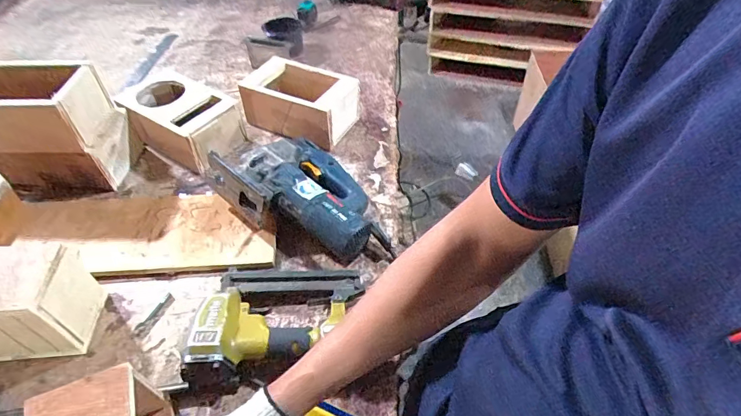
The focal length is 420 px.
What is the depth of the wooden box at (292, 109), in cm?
82.4
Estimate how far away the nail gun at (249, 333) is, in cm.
52.5
